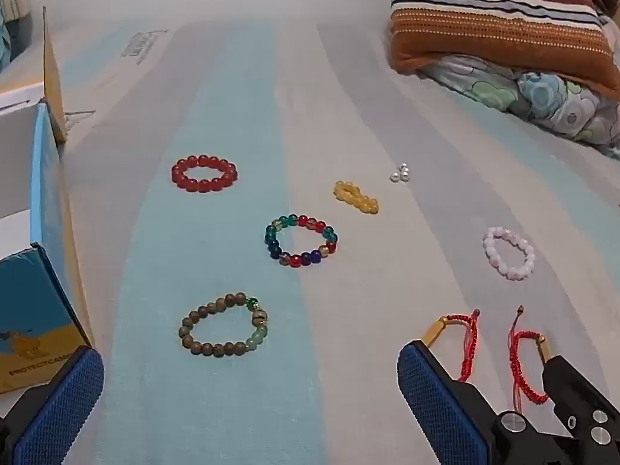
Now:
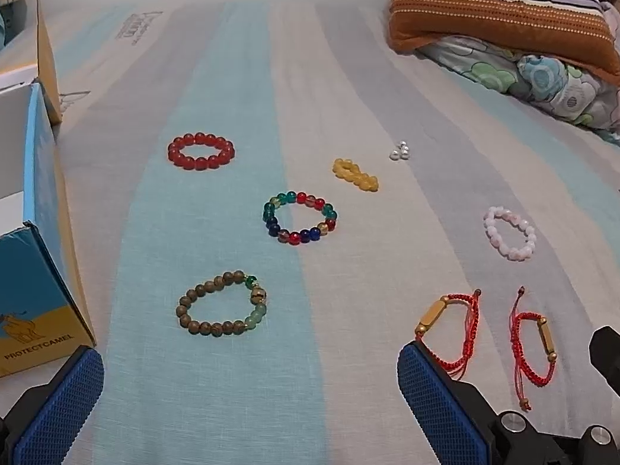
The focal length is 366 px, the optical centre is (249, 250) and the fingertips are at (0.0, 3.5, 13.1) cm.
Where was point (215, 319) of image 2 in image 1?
[217, 340]
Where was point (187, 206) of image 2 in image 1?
[190, 228]
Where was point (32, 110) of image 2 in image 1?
[38, 130]
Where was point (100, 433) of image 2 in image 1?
[101, 447]
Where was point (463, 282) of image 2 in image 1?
[461, 302]
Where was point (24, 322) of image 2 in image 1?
[29, 339]
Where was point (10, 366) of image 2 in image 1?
[14, 382]
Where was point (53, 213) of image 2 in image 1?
[58, 232]
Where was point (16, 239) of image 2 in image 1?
[23, 259]
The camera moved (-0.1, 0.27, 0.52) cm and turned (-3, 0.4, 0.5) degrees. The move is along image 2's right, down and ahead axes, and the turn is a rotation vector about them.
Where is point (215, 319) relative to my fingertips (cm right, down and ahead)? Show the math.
In image 1: (217, 340)
Lens distortion: small
With the camera's turn undone = (217, 340) rotated by (3, -0.4, -0.5) degrees = (215, 320)
Disparity in y = 320 - 319 = 1 px, too small to triangulate
Depth by eye: about 25.8 cm
Right of the camera = (x - centre x) * depth / focal length = (215 - 249) * 25.8 / 366 = -2.4 cm
Down from the camera = (y - centre y) * depth / focal length = (319 - 250) * 25.8 / 366 = 4.9 cm
Offset = (right, down, depth) - fingertips = (-2.4, 4.9, 25.8) - (0.0, 3.5, 13.1) = (-2.4, 1.4, 12.7) cm
Between the fingers? no
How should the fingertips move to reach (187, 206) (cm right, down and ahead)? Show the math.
In image 1: (190, 228)
Lens distortion: small
With the camera's turn undone = (190, 228) rotated by (3, -0.4, -0.5) degrees = (187, 209)
Disparity in y = 209 - 206 = 3 px, too small to triangulate
Depth by eye: about 34.0 cm
Right of the camera = (x - centre x) * depth / focal length = (187 - 249) * 34.0 / 366 = -5.8 cm
Down from the camera = (y - centre y) * depth / focal length = (206 - 250) * 34.0 / 366 = -4.1 cm
Offset = (right, down, depth) - fingertips = (-5.8, -4.1, 34.0) - (0.0, 3.5, 13.1) = (-5.8, -7.6, 20.9) cm
Between the fingers? no
